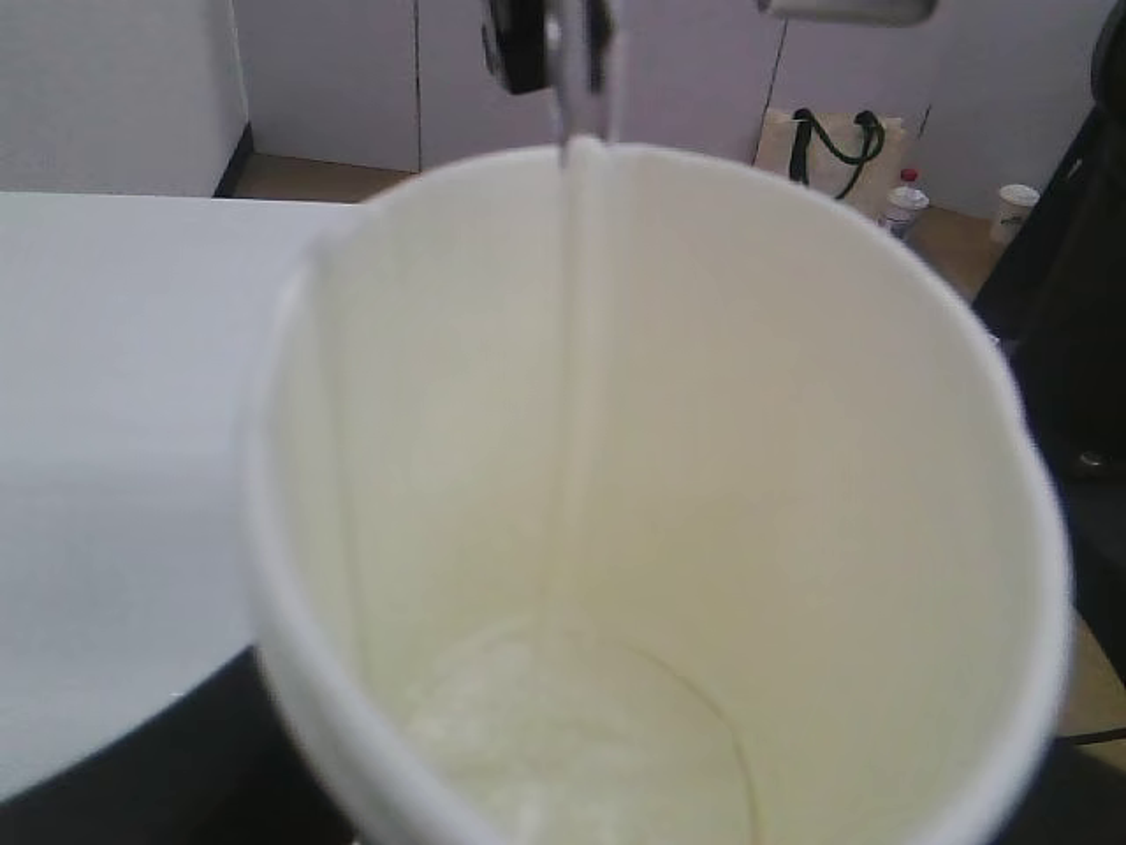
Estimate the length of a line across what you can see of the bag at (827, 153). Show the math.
Actual size ≈ 34.1 cm
Edges: (760, 137), (900, 172)
Size in the image = √((900 − 760)² + (172 − 137)²) = 144 px
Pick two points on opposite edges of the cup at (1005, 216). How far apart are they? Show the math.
Actual size ≈ 14.4 cm
Edges: (992, 238), (1024, 186)
Size in the image = √((1024 − 992)² + (238 − 186)²) = 61 px
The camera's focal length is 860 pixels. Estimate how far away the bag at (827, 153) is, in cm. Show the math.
Depth = focal length × actual size ÷ size in the image = 860 × 34.1 ÷ 144 = 203.7 cm
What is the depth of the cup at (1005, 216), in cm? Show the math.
Depth = focal length × actual size ÷ size in the image = 860 × 14.4 ÷ 61 = 203.0 cm
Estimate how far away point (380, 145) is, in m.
1.848
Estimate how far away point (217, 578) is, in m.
0.266
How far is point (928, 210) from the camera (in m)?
2.187
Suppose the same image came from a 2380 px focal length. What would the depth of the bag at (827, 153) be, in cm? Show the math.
Depth = focal length × actual size ÷ size in the image = 2380 × 34.1 ÷ 144 = 563.6 cm
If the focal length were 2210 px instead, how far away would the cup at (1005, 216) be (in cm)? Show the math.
Depth = focal length × actual size ÷ size in the image = 2210 × 14.4 ÷ 61 = 521.7 cm
